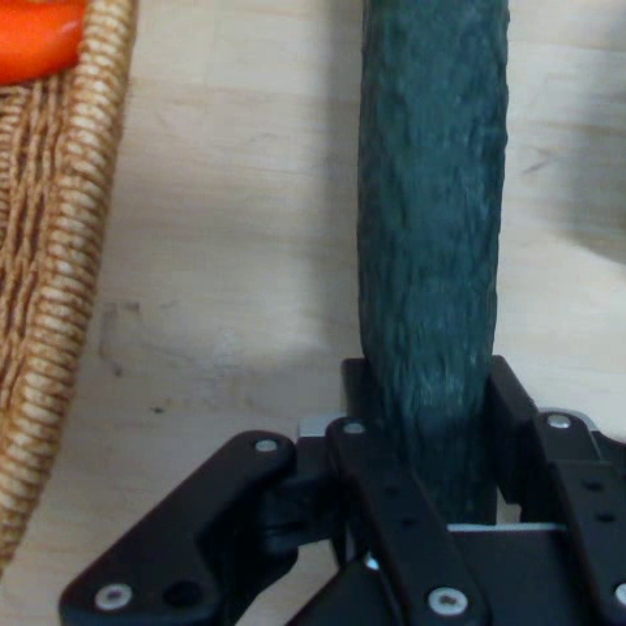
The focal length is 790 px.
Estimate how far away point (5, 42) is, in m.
0.20
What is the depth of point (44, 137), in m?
0.22
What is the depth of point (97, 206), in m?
0.15
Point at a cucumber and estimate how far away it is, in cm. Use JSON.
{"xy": [432, 144], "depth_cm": 17.2}
